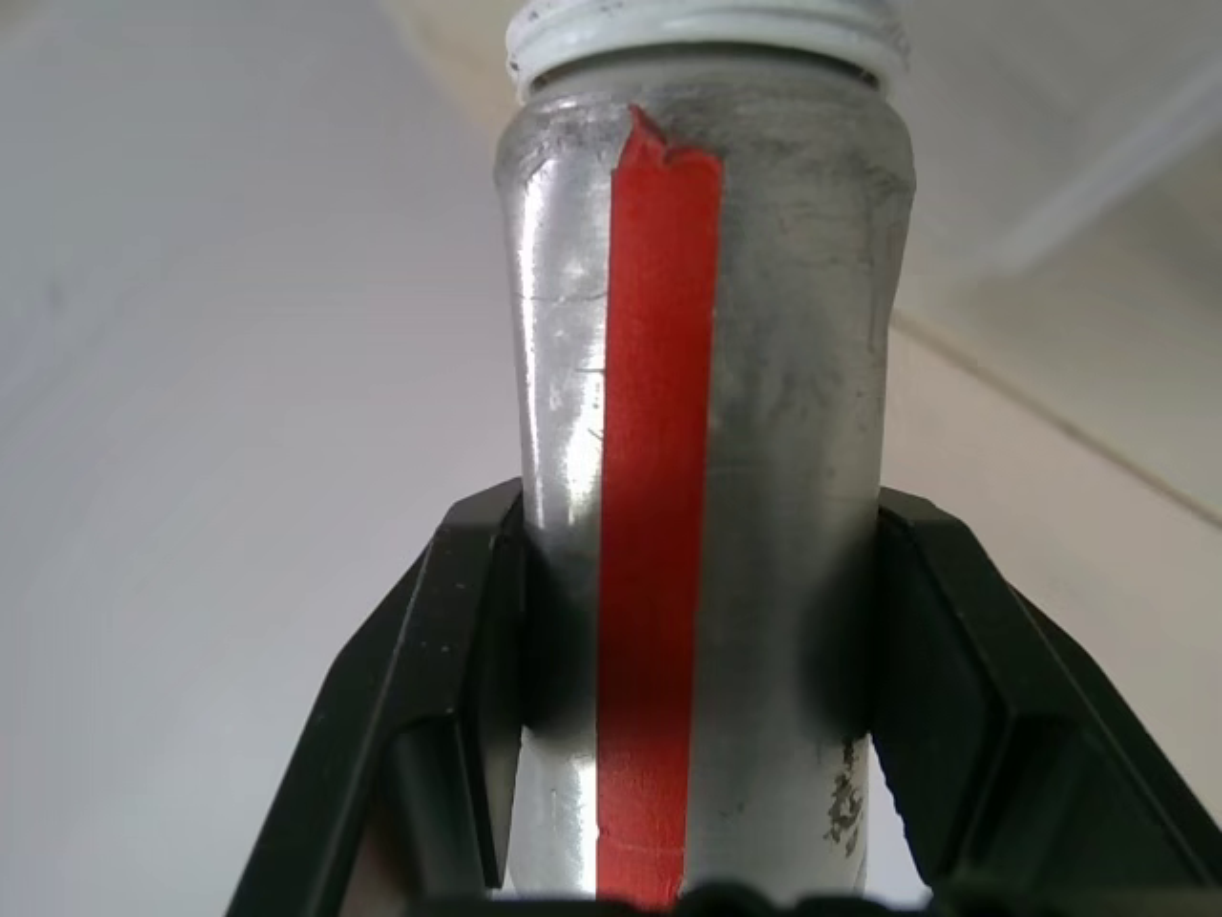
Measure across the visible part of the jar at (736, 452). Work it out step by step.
Actual span ≈ 3.7 cm
Endpoints: (524, 452), (881, 452)
Apparent span = 881 - 524 = 357 px
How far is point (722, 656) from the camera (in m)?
0.074
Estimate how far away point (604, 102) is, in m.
0.066
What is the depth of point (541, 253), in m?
0.072
